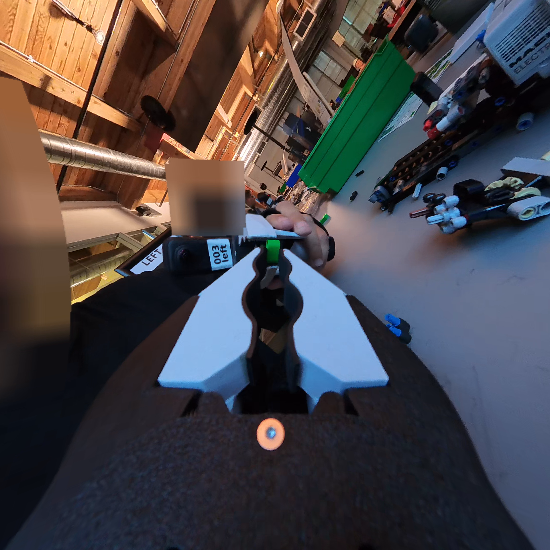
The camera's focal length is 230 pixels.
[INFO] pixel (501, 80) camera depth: 14.6 cm
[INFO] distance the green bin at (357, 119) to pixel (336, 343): 56.7 cm
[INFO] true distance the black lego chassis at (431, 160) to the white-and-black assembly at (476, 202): 12.2 cm
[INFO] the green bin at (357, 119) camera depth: 49.0 cm
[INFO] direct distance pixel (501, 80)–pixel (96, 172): 469.6 cm
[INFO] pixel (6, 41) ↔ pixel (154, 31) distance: 187.6 cm
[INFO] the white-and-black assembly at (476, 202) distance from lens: 13.2 cm
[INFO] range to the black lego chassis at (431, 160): 22.5 cm
